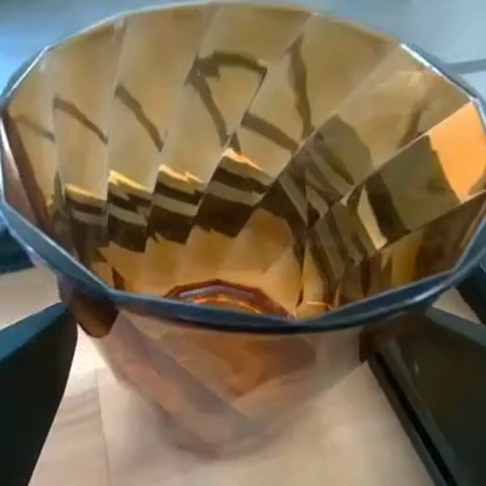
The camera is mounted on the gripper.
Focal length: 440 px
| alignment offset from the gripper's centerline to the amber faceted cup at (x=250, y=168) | 0.006m right and 0.028m up |
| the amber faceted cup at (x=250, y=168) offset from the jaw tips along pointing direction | 0.052m |
